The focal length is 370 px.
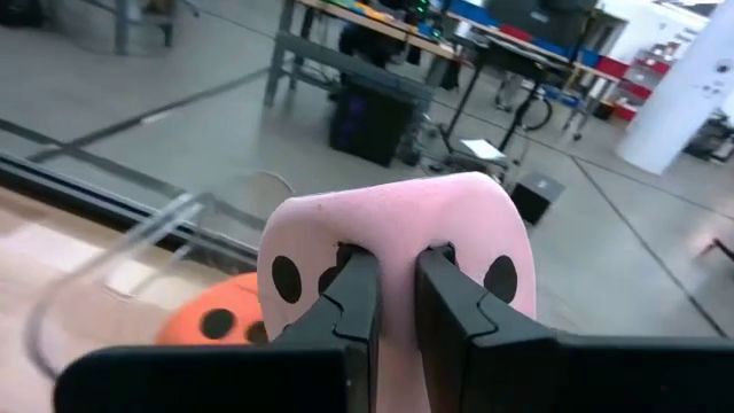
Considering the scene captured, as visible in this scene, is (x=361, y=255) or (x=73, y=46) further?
(x=73, y=46)

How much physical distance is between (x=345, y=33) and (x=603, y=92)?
13.100ft

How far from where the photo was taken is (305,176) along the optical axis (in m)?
2.26

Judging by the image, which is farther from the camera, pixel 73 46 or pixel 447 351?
pixel 73 46

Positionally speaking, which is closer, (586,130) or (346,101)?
(346,101)

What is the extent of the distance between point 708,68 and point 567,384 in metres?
5.63

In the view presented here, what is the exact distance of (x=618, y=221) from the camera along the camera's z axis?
3225 mm

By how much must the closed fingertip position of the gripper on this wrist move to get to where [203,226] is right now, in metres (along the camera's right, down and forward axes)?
(-0.152, 0.001, 0.218)

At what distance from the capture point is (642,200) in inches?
152.46

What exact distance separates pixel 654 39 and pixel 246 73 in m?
4.63

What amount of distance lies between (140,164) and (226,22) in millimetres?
3505

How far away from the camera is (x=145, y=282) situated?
0.926ft

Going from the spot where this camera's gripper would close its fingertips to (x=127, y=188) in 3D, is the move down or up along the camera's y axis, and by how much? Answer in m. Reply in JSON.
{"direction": "up", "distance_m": 0.089}

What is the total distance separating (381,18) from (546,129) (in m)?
2.98

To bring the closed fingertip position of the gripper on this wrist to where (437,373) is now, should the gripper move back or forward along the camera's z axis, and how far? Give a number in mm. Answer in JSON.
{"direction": "back", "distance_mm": 28}

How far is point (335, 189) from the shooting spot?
2229 millimetres

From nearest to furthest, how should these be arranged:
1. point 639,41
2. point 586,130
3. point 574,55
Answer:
point 574,55
point 639,41
point 586,130

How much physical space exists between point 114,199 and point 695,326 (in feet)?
9.76

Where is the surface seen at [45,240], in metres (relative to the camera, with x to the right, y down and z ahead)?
(-0.245, 0.028, 0.284)

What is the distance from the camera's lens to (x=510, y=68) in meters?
2.95

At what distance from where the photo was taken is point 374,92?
2427 mm

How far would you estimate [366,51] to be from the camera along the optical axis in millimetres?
2691

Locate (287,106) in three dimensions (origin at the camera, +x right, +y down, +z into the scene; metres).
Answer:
(-0.633, -0.803, 3.063)

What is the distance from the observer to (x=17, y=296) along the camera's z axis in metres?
0.24

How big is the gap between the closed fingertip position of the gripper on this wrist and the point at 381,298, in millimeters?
19

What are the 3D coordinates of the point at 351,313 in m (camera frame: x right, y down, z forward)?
(-0.002, 0.020, 0.068)

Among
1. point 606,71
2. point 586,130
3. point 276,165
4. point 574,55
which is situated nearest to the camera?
point 276,165
